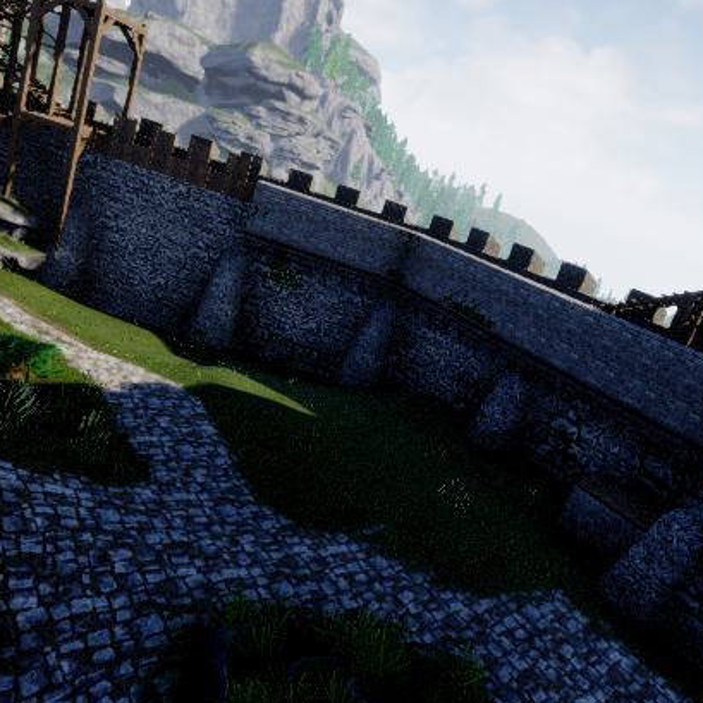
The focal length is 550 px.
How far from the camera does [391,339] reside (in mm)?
28380

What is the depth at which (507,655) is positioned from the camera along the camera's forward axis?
12.5m

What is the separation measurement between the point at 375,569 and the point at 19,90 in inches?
1089

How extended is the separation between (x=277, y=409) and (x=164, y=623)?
9882mm

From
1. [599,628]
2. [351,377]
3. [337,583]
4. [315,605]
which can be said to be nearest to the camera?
[315,605]

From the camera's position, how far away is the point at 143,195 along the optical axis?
1129 inches

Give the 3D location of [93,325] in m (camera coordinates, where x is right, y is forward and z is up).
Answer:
(-11.44, 25.72, 1.33)

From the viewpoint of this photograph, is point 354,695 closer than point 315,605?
Yes

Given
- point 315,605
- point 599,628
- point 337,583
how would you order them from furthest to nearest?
point 599,628 > point 337,583 > point 315,605

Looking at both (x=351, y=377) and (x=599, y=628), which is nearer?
(x=599, y=628)

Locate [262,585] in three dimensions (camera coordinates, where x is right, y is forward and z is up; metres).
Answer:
(-1.79, 12.10, -4.74)

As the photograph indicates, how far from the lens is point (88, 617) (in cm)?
1014

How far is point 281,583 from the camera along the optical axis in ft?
40.5

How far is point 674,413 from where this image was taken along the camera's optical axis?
686 inches

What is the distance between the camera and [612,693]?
40.5ft

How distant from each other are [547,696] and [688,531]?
19.3 ft

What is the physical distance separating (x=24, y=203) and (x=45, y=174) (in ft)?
5.93

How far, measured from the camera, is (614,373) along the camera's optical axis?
62.2 feet

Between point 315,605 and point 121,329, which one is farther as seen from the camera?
point 121,329

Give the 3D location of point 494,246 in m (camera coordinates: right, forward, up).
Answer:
(7.80, 28.93, 5.80)

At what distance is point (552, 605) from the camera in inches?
561

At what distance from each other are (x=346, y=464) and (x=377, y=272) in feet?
41.0

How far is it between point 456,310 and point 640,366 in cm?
845
